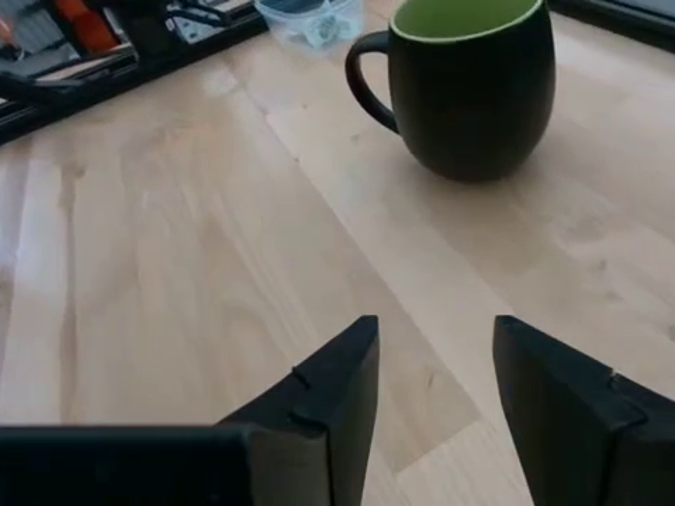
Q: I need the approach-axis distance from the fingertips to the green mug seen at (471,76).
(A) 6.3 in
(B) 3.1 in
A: A
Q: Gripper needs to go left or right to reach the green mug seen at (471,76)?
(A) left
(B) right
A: B
